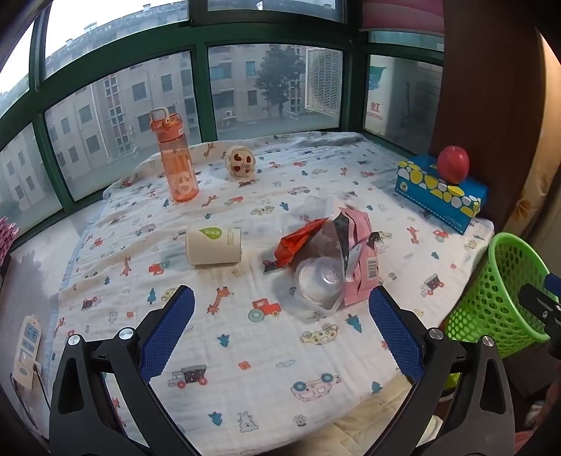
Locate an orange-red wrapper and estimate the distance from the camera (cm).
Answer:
[298,242], 31.2 cm

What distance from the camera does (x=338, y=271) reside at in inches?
10.64

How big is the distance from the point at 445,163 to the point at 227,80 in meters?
0.683

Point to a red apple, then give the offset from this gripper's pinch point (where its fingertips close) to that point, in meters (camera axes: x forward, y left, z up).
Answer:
(453, 164), offset (0.206, -0.361, 0.167)

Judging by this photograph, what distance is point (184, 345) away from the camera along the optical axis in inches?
9.27

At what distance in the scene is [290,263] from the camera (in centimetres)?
34.5

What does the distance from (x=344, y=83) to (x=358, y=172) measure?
1.630 feet

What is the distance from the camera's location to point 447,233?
369 millimetres

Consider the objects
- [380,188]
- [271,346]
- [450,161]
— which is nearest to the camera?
[271,346]

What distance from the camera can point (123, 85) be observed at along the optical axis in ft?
1.406

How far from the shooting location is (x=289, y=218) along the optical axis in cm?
43.7

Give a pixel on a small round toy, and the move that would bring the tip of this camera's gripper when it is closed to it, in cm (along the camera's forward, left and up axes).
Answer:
(240,161), offset (40.0, 10.6, 20.1)

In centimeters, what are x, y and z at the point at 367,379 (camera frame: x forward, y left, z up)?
(19.3, -10.0, -17.9)

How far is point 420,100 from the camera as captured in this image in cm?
94.0

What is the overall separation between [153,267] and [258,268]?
0.645 feet

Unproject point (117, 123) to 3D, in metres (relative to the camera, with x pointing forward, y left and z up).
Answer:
(0.498, 0.542, 0.339)

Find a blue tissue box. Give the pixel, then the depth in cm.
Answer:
(442,193), 37.2 cm

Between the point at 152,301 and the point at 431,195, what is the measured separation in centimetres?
59.1

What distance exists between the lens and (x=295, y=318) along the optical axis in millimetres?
271

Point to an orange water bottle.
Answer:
[175,158]

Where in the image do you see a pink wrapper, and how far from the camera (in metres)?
[361, 260], 0.267 metres

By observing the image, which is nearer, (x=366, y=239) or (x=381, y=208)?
(x=366, y=239)

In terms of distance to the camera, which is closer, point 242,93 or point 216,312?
point 216,312
